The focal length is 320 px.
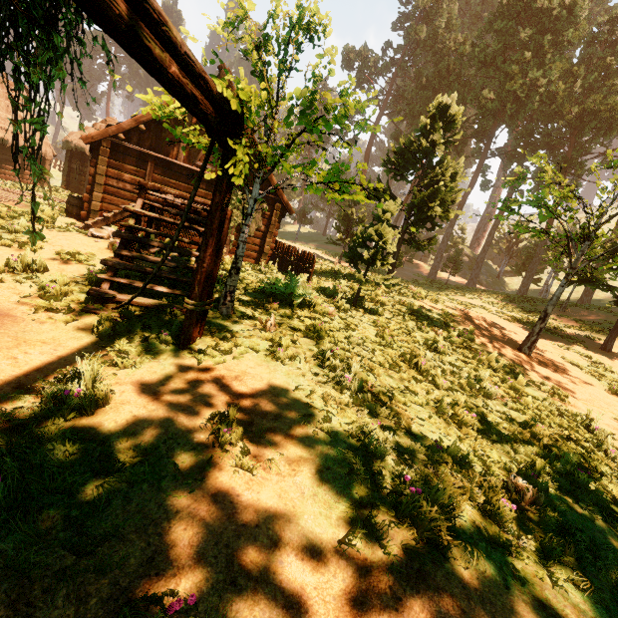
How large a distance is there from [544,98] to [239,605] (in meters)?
37.4

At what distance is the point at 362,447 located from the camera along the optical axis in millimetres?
3611

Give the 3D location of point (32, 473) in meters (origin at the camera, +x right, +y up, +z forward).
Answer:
(-2.13, -1.27, 2.43)

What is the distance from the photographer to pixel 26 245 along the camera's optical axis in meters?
7.09

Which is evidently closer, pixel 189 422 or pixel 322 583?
pixel 322 583

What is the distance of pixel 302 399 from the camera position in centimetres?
430

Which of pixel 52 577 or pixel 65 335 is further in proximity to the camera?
pixel 65 335

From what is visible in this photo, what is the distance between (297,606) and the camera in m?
2.04

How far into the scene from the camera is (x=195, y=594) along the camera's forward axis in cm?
197

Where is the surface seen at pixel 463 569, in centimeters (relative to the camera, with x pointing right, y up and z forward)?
(127, -214, 261)

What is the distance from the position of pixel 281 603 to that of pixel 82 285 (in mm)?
6462

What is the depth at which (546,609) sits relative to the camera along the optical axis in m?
2.49

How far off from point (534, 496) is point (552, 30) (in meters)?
40.4

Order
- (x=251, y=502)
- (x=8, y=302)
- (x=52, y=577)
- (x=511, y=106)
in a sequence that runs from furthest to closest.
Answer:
(x=511, y=106), (x=8, y=302), (x=251, y=502), (x=52, y=577)

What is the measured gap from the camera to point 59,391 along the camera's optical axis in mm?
3171

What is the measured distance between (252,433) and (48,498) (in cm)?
173

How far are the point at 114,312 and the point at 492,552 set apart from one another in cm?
595

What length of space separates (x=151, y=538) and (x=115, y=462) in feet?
2.57

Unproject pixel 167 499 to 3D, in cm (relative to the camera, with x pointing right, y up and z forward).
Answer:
(-112, -151, 250)

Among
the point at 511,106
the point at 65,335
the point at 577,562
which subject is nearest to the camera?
the point at 577,562

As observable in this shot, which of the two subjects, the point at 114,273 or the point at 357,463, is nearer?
the point at 357,463

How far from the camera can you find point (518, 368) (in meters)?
10.00

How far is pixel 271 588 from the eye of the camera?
82.1 inches
